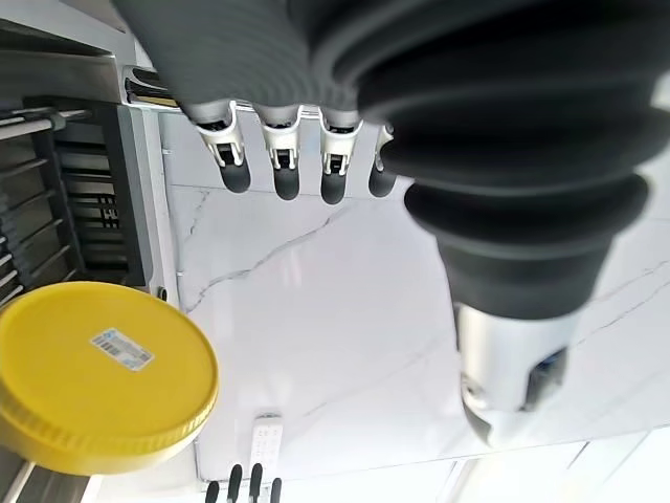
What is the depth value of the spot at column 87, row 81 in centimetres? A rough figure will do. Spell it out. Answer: twenty-nine centimetres
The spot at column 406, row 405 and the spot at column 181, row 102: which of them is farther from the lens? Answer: the spot at column 406, row 405
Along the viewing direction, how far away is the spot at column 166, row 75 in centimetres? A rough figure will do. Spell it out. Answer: nine centimetres
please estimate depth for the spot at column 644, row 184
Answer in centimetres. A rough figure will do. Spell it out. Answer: six centimetres
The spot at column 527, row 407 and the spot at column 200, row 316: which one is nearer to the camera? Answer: the spot at column 527, row 407
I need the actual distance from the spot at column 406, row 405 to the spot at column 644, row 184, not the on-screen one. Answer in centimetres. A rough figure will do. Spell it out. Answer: eighty-eight centimetres
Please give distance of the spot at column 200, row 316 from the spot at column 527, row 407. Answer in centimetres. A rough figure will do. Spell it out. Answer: sixty centimetres
